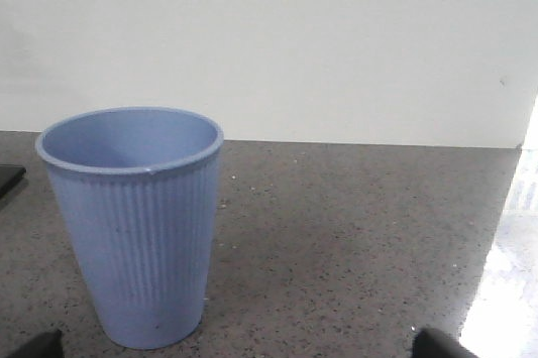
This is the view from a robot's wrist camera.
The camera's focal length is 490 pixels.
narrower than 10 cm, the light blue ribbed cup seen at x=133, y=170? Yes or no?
Yes.
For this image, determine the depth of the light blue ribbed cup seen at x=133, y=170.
19.6 cm.
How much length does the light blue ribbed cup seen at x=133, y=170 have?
12.2 cm.
